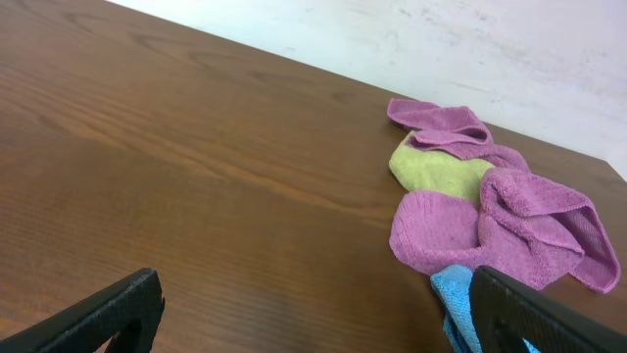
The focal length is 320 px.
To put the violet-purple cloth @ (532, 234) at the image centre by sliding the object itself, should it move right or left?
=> Left
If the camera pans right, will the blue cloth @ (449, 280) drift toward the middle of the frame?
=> Yes
